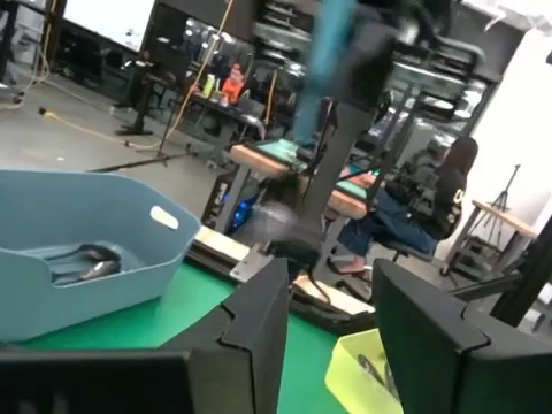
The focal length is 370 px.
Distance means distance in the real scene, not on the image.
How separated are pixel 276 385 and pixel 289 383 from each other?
44.4 centimetres

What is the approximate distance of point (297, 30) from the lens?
314 millimetres

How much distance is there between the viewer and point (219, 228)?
2.152 metres

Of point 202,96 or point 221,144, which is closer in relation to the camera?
point 202,96

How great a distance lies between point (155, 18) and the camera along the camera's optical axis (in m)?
4.616

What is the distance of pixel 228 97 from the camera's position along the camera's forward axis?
3957 mm

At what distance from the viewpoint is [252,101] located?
4111 mm

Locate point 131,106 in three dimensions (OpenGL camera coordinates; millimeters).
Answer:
(-1878, 1314, -4972)

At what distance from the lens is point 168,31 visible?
15.191 feet

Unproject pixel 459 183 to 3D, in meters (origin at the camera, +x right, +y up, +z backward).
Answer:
(1.049, 0.134, -2.064)

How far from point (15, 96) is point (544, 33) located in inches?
219.52

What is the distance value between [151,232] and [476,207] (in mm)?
4391

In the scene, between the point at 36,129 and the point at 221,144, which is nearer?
the point at 36,129

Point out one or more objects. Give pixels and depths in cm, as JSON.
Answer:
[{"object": "grey-blue bin", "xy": [53, 246], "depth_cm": 53.6}, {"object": "table", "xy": [349, 205], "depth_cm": 186.1}]

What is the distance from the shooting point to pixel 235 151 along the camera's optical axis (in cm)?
190.0

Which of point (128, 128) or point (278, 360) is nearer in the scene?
point (278, 360)

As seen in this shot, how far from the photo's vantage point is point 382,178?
89.58 inches

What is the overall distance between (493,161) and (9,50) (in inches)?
209.72
